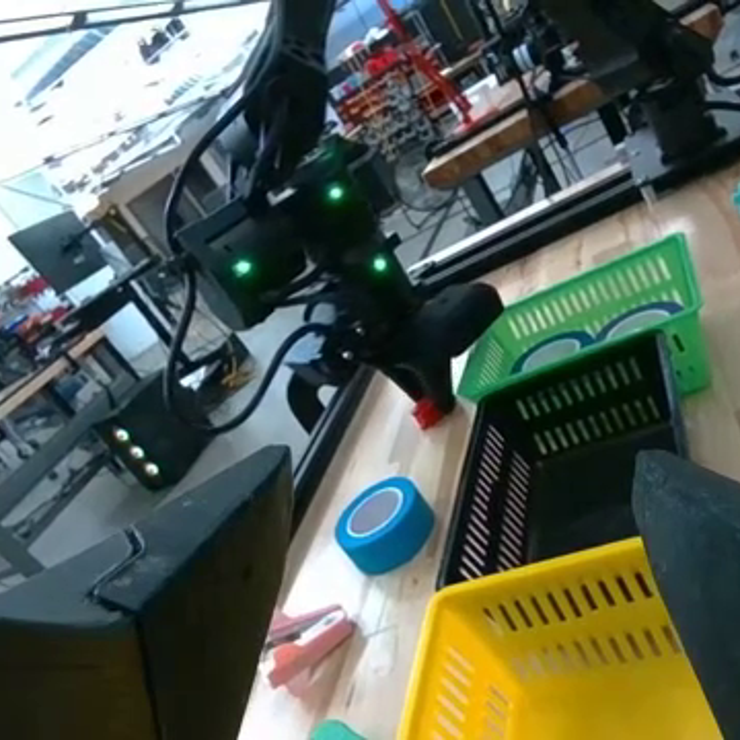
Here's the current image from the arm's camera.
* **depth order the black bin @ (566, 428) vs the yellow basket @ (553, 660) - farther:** The black bin
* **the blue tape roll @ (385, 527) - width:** 0.056 m
